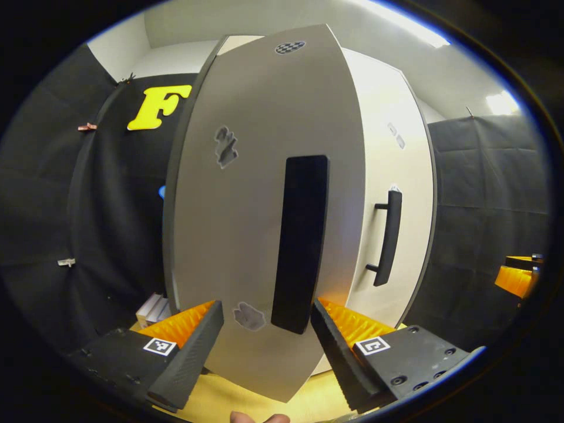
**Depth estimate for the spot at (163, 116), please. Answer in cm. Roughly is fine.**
~68 cm

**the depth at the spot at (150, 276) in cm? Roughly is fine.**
~64 cm

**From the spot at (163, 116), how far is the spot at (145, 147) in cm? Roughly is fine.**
~21 cm

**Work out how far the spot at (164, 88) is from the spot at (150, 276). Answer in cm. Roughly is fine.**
~113 cm

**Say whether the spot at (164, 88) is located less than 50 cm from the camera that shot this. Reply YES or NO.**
NO

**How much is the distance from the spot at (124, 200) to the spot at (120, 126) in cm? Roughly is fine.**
~45 cm

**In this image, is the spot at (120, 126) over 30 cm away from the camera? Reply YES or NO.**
YES

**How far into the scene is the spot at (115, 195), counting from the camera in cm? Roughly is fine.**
~58 cm

